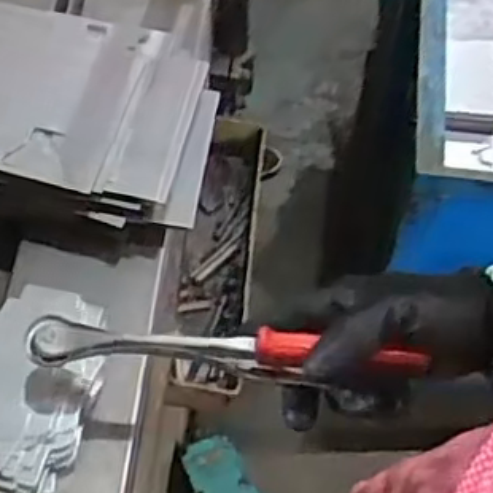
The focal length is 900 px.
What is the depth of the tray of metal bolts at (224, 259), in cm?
94.0
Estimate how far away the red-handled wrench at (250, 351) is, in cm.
48.9
